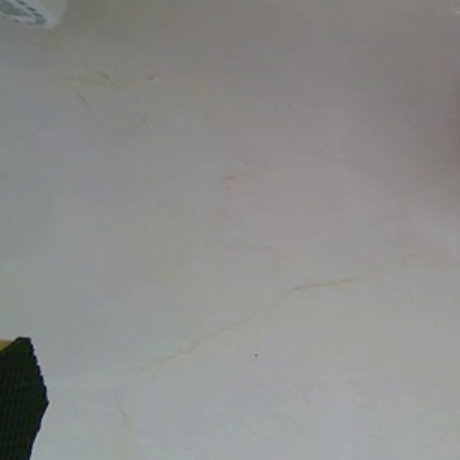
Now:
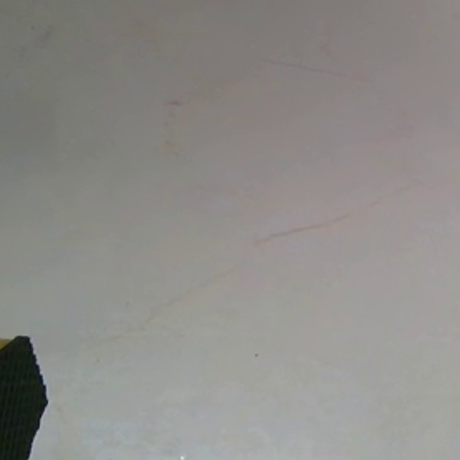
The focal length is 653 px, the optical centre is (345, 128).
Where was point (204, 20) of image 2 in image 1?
[256, 117]
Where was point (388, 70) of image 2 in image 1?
[394, 163]
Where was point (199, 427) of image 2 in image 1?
[226, 442]
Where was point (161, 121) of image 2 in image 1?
[218, 191]
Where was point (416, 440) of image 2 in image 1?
out of view
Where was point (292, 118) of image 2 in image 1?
[317, 196]
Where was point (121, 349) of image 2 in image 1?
[172, 369]
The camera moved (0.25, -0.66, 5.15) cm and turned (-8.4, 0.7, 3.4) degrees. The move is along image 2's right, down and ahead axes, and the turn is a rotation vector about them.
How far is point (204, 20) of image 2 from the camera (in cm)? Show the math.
In image 1: (256, 117)
Lens distortion: small
Without the rotation = (256, 117) rotated by (8.4, -0.7, -3.4) degrees = (243, 26)
Shift in x = 243 - 204 = 39 px
Pixels from centre = 243 - 345 = -102 px
Depth = (focal length * move right - pixels from centre * move ahead) / shift = (653 * 0.25 - (-102) * 5.15) / 39 = (163.25 - (-525.3)) / 39 = 688.55 / 39 = 17.7 cm
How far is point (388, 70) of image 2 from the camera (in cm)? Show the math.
In image 1: (394, 163)
Lens distortion: small
Without the rotation = (394, 163) rotated by (8.4, -0.7, -3.4) degrees = (385, 64)
Shift in y = 64 - 70 = -6 px, too small to triangulate
Depth ~ 19.7 cm
